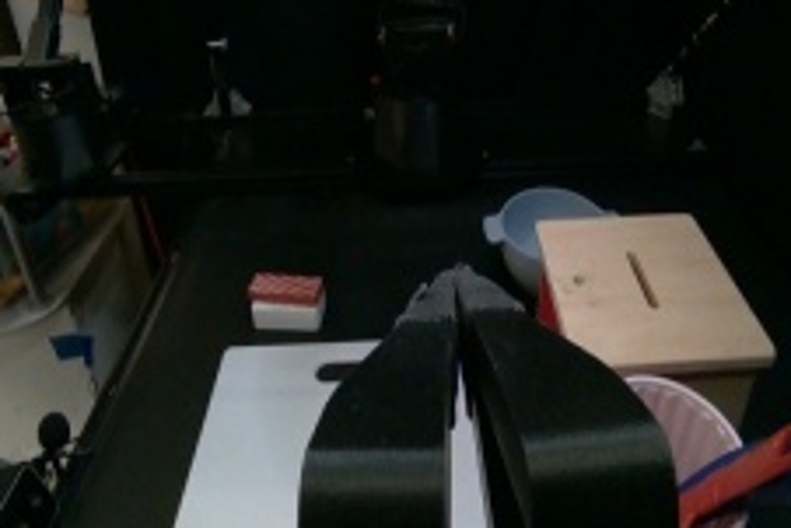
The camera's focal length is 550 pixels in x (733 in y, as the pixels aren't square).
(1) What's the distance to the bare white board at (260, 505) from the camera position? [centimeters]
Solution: 44.2 cm
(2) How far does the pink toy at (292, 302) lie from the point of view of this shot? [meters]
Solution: 0.577 m
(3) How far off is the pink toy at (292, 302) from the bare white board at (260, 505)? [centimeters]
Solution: 17.5 cm
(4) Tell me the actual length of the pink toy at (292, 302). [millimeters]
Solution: 78 mm
